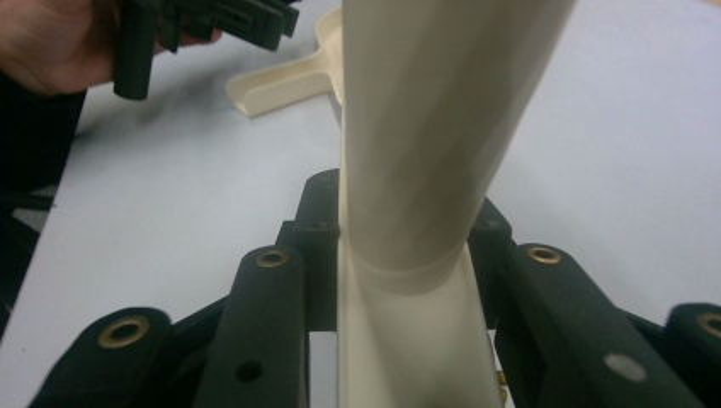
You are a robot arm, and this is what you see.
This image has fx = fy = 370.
nearer the camera? the spot at pixel (x=679, y=84) or the spot at pixel (x=63, y=62)
It's the spot at pixel (x=679, y=84).

What's the depth to the spot at pixel (x=261, y=106)?
Close to 0.284 meters.

Would you say the spot at pixel (x=534, y=255) is behind the spot at pixel (x=692, y=46), depth-wise, from the camera's view? Write 1 for yes and 0 for no.
0

depth from camera for the spot at pixel (x=444, y=391)
About 0.064 meters.

what depth is the spot at pixel (x=330, y=136) at
0.254 meters or so.

Give an estimate of the distance between the spot at pixel (x=692, y=46) and the spot at pixel (x=261, y=106).
My estimate is 0.290 meters.

Tell me how far it is between the spot at pixel (x=444, y=391) and the spot at pixel (x=330, y=136).
0.208 meters or so.

